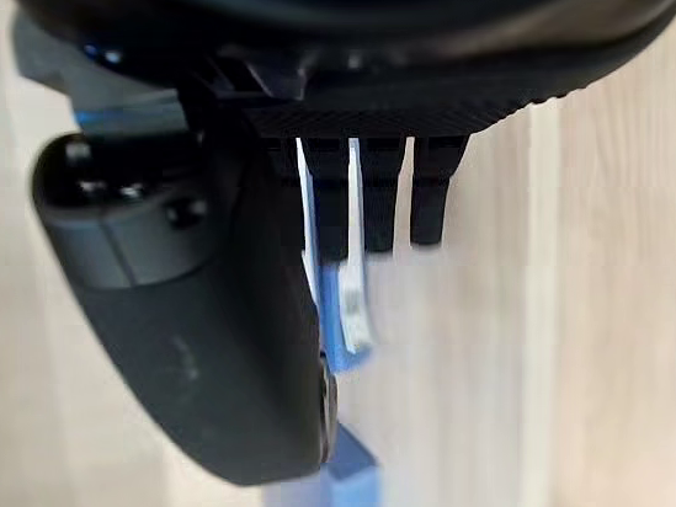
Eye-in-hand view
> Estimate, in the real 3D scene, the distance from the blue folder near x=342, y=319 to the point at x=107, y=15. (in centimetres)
approx 21.5 cm
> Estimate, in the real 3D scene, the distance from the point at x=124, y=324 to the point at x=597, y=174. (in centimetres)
approx 20.0 cm
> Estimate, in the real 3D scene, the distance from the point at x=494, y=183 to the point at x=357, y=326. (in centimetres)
approx 12.8 cm
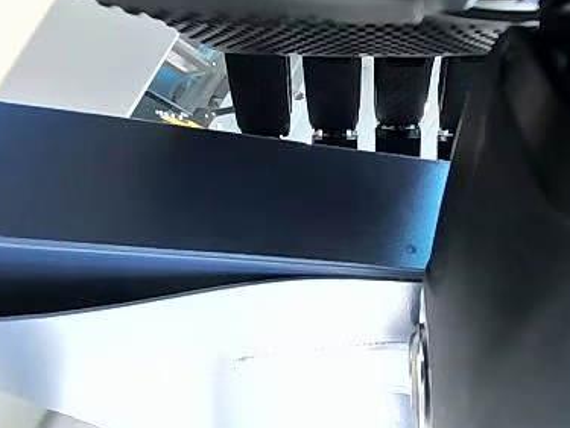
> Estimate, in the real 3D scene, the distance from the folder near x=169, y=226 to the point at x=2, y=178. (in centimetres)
approx 3.6 cm
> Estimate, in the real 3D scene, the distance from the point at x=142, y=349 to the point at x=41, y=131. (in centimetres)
approx 5.5 cm
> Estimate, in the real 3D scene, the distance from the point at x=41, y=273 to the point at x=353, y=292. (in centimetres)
approx 6.3 cm
